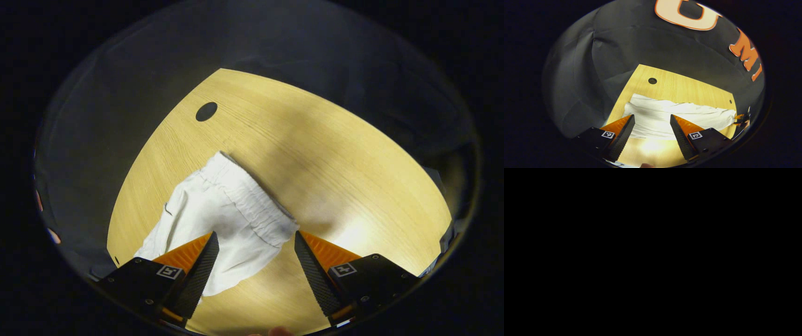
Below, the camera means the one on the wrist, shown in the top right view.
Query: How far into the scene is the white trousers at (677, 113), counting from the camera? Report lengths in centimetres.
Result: 36.3 cm.
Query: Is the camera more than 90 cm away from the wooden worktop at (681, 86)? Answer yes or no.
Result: No.
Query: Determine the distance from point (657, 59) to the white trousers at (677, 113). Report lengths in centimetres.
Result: 39.4 cm.
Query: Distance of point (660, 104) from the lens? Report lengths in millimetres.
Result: 384 mm.
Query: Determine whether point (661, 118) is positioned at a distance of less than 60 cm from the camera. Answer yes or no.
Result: Yes.
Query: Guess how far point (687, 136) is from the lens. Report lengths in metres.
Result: 0.066 m.
